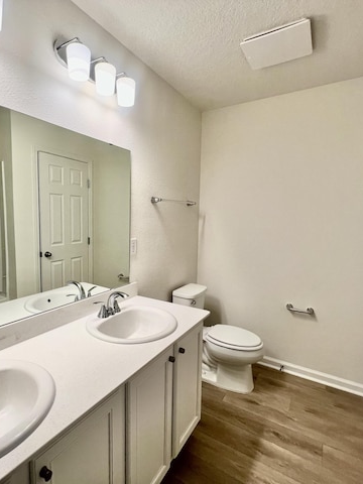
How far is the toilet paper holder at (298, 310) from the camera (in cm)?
215.1
